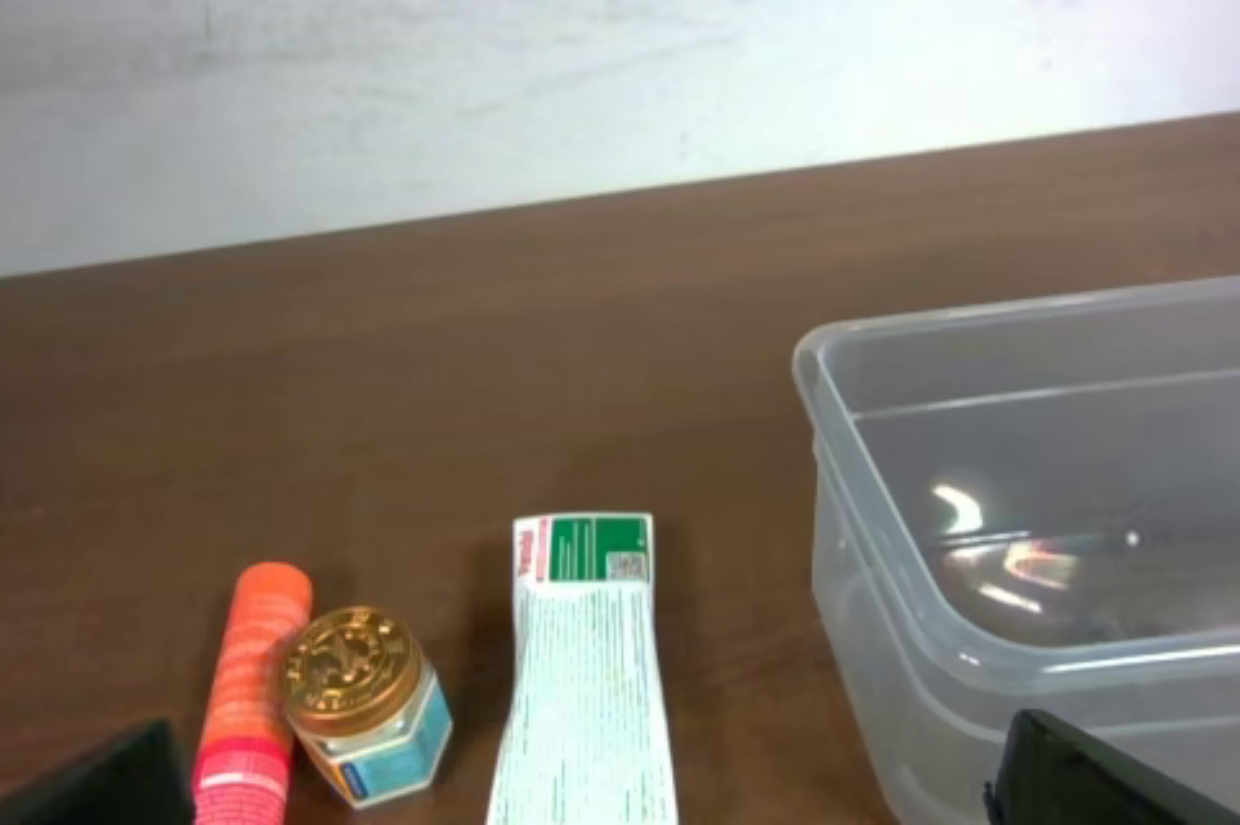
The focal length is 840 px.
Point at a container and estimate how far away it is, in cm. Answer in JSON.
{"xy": [367, 707], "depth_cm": 23.1}
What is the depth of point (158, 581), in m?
0.339
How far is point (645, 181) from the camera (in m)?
0.597
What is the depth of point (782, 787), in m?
0.250
